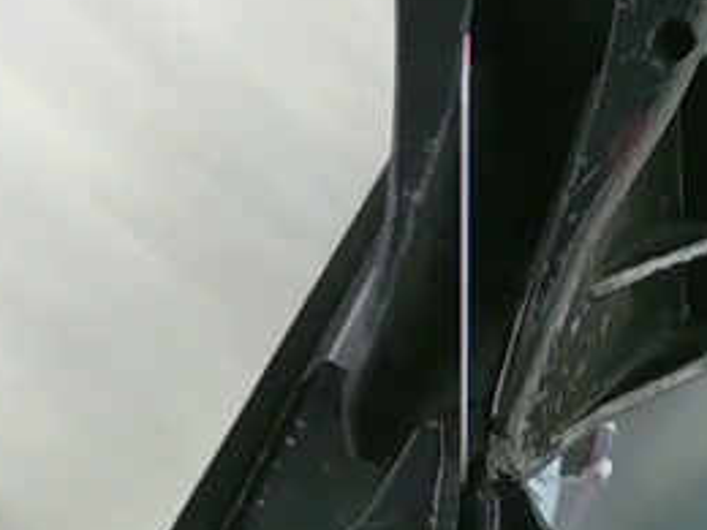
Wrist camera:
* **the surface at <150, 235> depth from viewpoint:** 421 millimeters
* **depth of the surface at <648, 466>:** 550 millimeters
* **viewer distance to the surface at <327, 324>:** 458 millimeters
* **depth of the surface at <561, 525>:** 478 millimeters
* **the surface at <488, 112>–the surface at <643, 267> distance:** 43 millimeters
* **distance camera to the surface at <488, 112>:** 206 millimeters
